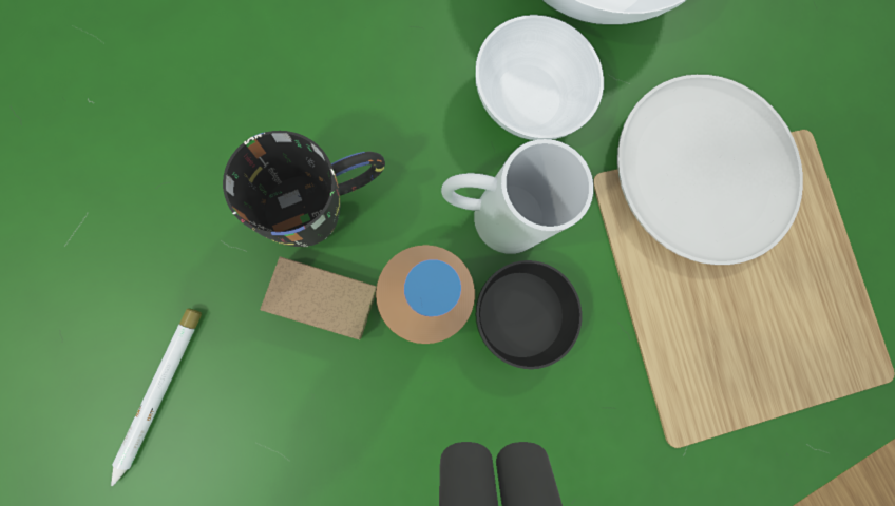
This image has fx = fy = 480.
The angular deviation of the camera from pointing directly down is 11°.
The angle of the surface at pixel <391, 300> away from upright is 28°.
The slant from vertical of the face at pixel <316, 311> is 90°.
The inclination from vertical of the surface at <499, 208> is 0°.
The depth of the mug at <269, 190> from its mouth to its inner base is 3.3 inches.
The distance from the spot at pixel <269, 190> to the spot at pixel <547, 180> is 9.2 inches.
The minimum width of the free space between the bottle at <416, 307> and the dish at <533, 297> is 0.7 inches.
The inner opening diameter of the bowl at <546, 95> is 4.3 inches.
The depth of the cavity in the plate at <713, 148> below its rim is 0.5 inches.
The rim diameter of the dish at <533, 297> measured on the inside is 3.4 inches.
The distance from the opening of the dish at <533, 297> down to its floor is 1.0 inches.
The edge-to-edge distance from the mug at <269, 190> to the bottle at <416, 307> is 2.3 inches.
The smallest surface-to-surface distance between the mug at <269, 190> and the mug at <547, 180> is 1.9 inches.
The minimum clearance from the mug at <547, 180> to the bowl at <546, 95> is 1.1 inches.
